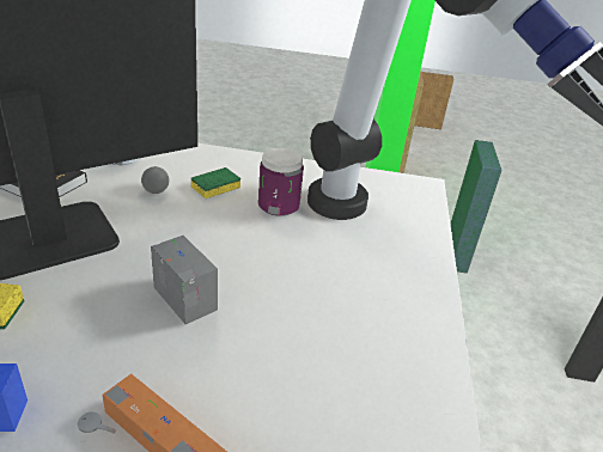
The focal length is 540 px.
whats closer to the camera the surface at 200,267 or the sponge at 215,182
Answer: surface at 200,267
Estimate the camera's range to the monitor at 44,77. Give it in inches. Leave out the unit.
Answer: 32
How far apart are the sponge at 215,182 and the monitor at 44,77 in real space, point to point, in inches? Leave out the unit.
Answer: 16
Based on this photo, what's the distance between the jar at 280,182 and the surface at 327,203, in inches? Leave out the unit.
Answer: 4
how far between the surface at 200,267 and the surface at 177,141
Give it in inches. Leave out the unit.
Answer: 12
Give the depth of the surface at 281,172 relative to the camera. Give it in inches. Leave out the unit.
Answer: 41
Is the distance from the camera to the surface at 171,300 smaller than the distance from the camera to the surface at 327,203? Return a boolean.
Answer: True
Find the distance between the jar at 280,182 and the camera. Give it in inches. Leave out the unit.
Answer: 41
